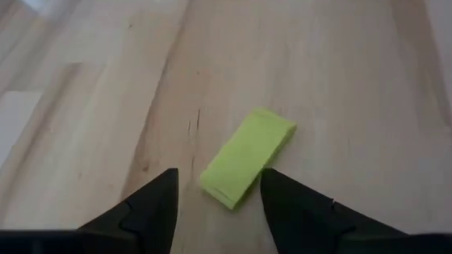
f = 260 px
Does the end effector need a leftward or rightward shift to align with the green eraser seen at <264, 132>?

right

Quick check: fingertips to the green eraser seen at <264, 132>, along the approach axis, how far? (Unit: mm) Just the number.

20

